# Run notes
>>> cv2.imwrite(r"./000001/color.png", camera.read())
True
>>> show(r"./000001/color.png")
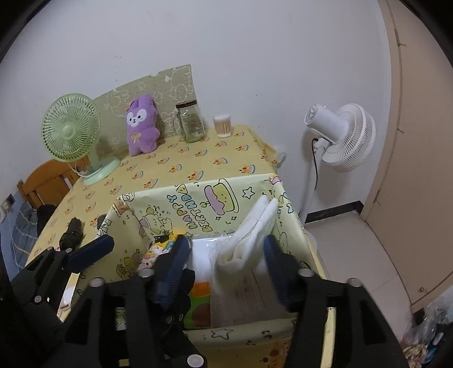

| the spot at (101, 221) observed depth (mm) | 236 |
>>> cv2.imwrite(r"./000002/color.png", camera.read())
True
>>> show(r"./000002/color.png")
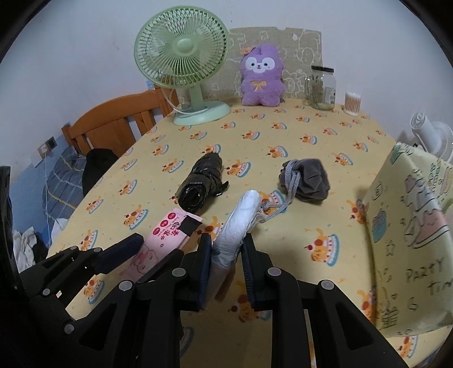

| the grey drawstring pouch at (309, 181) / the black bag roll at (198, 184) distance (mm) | 112 |
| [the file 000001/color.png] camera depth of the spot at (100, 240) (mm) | 125 |
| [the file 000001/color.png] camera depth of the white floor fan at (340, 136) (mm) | 504 |
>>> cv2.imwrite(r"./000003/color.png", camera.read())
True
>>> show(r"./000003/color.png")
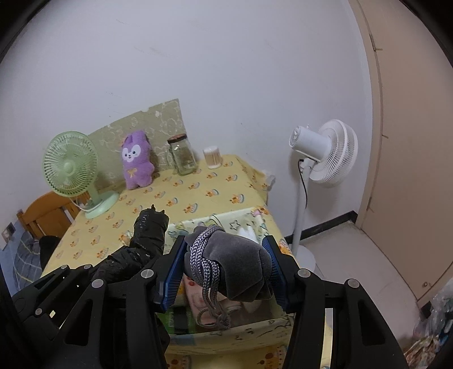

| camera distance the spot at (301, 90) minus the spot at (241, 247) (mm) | 544 |
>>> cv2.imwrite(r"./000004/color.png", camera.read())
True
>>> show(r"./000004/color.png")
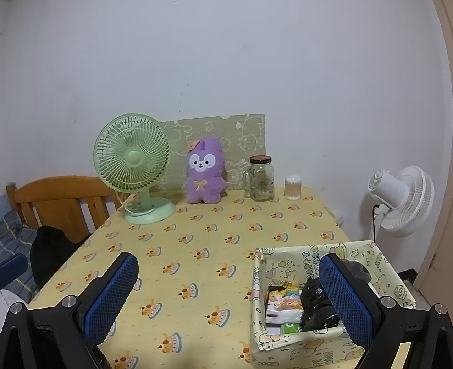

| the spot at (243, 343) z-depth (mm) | 246 |
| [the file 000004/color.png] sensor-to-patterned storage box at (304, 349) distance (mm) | 165 |
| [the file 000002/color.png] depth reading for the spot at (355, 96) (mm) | 353 |
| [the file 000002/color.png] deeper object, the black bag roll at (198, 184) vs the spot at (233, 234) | black bag roll at (198, 184) |
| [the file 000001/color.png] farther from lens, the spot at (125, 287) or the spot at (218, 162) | spot at (218, 162) |
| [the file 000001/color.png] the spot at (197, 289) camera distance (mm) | 160 |
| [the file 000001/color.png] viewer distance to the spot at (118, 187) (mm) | 415 |
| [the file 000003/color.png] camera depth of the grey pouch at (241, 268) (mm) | 77 |
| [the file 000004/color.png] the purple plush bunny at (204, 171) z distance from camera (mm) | 712 |
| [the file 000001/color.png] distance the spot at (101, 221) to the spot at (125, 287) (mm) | 230 |
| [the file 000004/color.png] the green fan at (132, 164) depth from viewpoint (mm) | 522 |
